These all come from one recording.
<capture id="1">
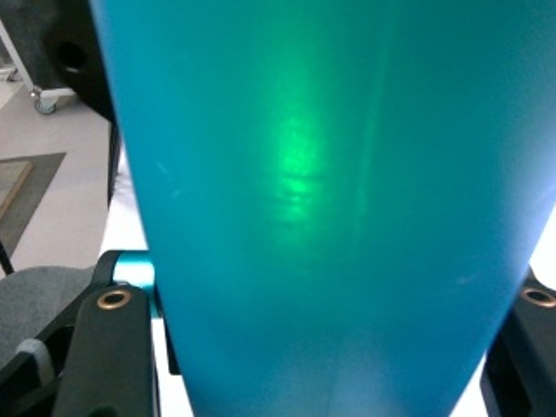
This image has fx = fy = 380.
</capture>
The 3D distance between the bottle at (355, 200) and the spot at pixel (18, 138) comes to 2165 mm.
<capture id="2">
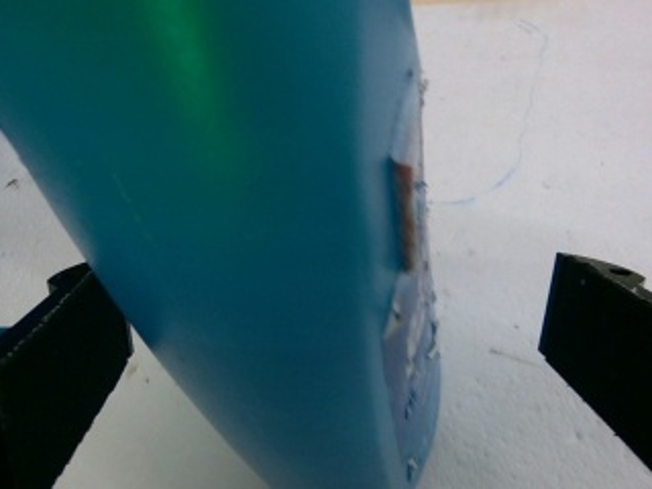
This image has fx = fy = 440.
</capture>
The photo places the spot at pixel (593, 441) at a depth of 131 mm.
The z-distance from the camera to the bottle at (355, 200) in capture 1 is 46 mm.
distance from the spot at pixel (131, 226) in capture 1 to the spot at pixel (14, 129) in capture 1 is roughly 1991 mm
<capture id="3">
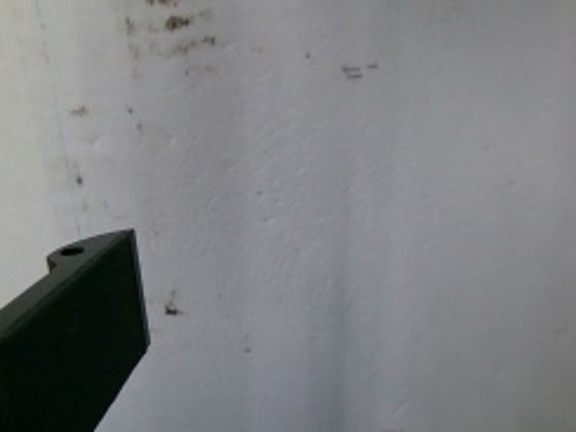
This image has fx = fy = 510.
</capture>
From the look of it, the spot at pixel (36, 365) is 67 mm from the camera.
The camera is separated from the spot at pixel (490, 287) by 245 mm.
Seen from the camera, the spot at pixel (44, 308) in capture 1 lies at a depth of 345 mm.
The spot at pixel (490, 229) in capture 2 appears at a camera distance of 188 mm.
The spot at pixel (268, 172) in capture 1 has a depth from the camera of 45 mm.
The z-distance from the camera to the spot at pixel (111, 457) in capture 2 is 147 mm.
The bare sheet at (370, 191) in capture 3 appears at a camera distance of 242 mm.
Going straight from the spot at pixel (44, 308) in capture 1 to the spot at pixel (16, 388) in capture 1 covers 335 mm.
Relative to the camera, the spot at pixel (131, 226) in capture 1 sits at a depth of 299 mm.
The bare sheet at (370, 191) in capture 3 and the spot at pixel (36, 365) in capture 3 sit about 192 mm from each other.
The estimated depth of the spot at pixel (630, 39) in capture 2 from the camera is 260 mm.
